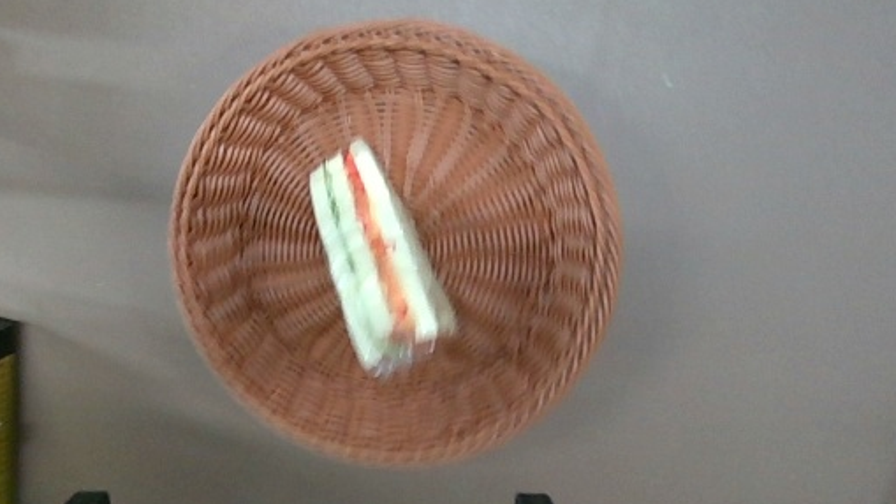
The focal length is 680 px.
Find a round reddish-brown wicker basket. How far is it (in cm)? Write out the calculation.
Pixel: (495, 164)
Opposite edges: (171, 243), (620, 243)
Span in pixels = 620 - 171 = 449 px
Physical span ~ 28.8 cm
Depth = focal length * physical span / span in pixels = 680 * 28.8 / 449 = 43.6 cm
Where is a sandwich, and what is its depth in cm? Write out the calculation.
Pixel: (396, 311)
Opposite edges: (331, 276), (415, 237)
Span in pixels = sqrt((415 - 331)**2 + (276 - 237)**2) = 93 px
Physical span ~ 5.6 cm
Depth = focal length * physical span / span in pixels = 680 * 5.6 / 93 = 40.9 cm
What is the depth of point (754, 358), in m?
0.48
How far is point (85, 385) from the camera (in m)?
0.56
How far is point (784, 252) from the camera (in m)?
0.46
